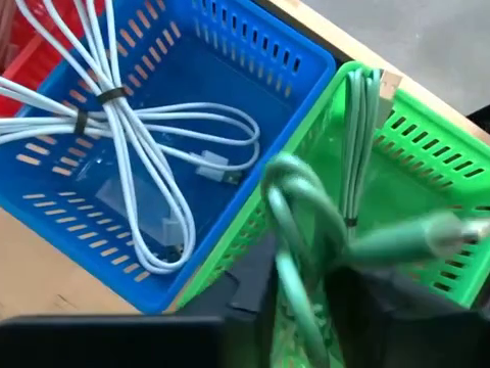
Input: Compared with the right side of the image, does the left side show less or more of the green basket near (x=449, y=153)?
Output: Less
Input: Hit the green basket near (x=449, y=153) from its left side, as seen in the image: would it move toward the picture's middle?
Output: No
